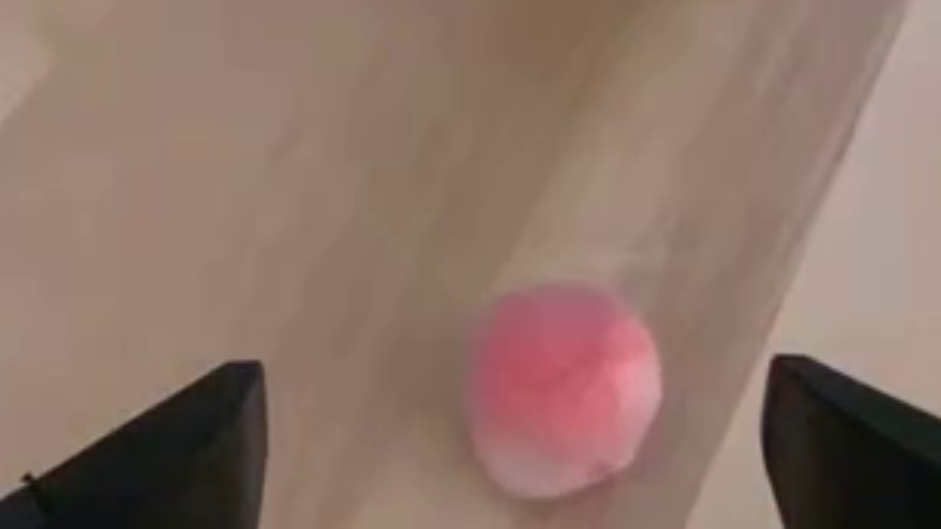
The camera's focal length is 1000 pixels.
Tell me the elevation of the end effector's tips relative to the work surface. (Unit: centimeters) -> 5.3 centimeters
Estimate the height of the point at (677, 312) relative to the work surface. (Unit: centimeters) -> 0.0 centimeters
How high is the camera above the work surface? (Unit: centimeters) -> 15.9 centimeters
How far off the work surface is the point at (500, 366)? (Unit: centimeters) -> 2.0 centimeters
